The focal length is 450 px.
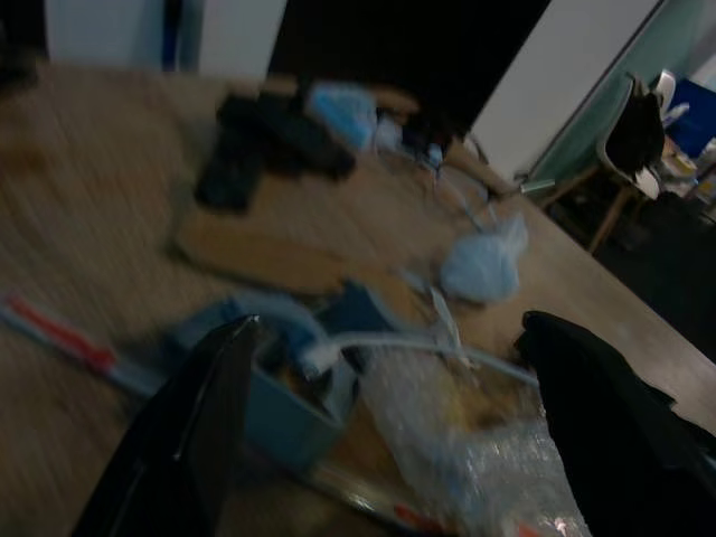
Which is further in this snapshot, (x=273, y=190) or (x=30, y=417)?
(x=273, y=190)

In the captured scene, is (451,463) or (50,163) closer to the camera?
(451,463)

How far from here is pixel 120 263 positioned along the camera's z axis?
8.74 inches

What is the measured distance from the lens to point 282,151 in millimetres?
326

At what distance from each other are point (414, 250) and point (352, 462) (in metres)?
0.179

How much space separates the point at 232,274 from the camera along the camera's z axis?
0.248m

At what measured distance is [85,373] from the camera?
0.590 feet

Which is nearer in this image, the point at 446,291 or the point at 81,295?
the point at 81,295

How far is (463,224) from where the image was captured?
0.404 metres

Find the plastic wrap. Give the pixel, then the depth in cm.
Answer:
[449, 442], 16.7 cm

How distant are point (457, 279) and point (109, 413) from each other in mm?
216

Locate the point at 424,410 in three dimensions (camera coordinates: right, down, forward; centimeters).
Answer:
(2.6, 5.7, 17.8)

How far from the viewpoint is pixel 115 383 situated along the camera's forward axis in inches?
7.09

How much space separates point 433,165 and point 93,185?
302mm

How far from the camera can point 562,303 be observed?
14.79 inches

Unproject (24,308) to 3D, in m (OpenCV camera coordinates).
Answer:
(-0.136, 0.019, 0.188)

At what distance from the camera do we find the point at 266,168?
33.1 centimetres

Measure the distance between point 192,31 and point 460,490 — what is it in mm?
703
